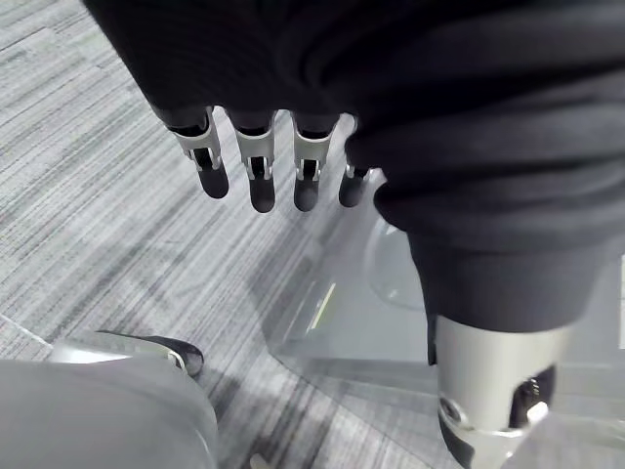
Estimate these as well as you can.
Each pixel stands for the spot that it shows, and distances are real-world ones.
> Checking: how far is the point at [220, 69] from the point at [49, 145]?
approximately 0.660 m
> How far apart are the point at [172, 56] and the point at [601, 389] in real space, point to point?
approximately 0.287 m
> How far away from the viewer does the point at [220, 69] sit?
approximately 0.070 m
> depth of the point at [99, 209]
approximately 0.527 m
